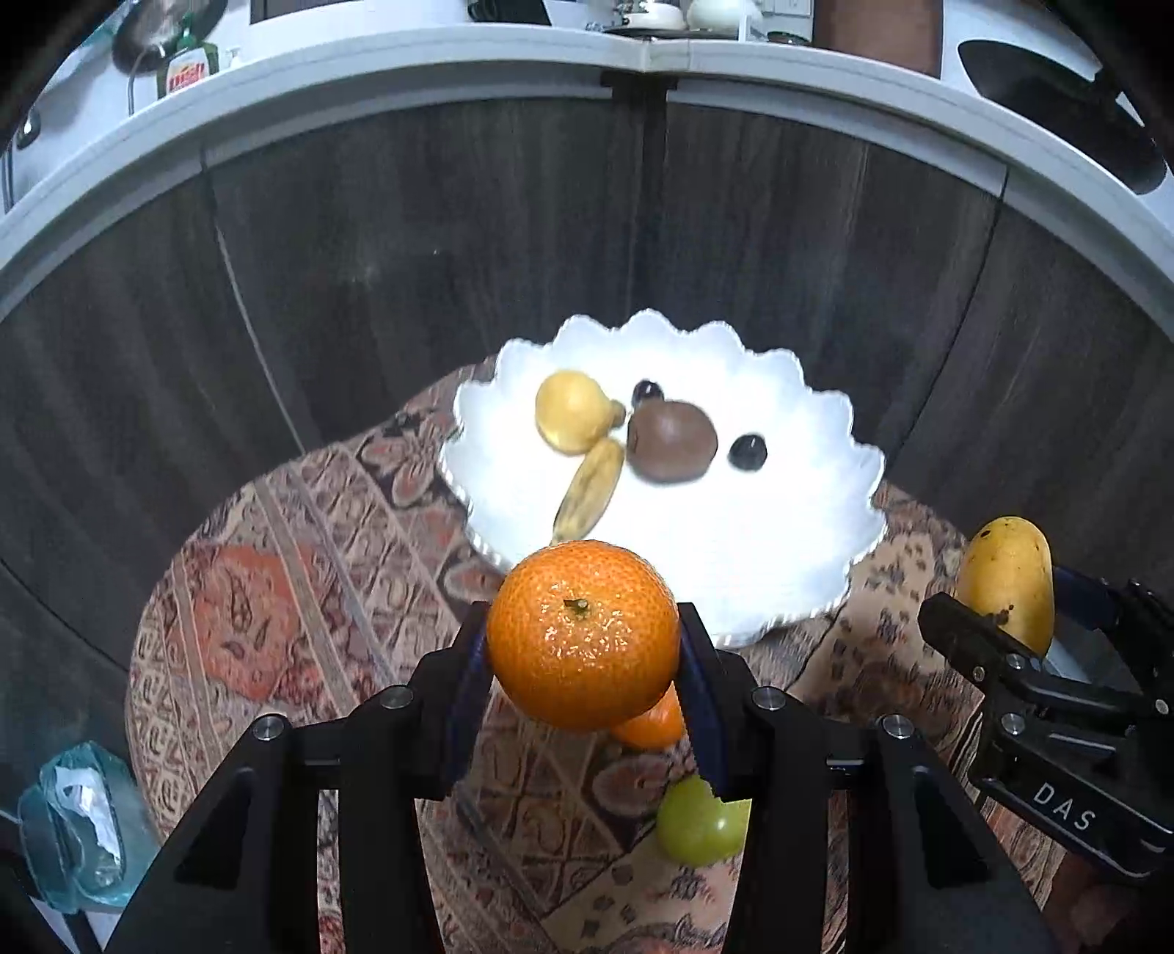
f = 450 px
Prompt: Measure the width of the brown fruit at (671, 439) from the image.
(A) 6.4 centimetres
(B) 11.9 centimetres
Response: A

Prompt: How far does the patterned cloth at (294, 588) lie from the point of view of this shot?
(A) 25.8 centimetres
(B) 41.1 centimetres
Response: A

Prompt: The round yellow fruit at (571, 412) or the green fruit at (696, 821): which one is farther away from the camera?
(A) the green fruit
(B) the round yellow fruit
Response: B

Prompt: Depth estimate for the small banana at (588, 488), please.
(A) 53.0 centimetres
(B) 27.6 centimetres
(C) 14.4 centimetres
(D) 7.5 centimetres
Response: B

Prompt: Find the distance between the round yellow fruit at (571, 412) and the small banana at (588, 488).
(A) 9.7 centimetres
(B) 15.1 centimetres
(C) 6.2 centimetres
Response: C

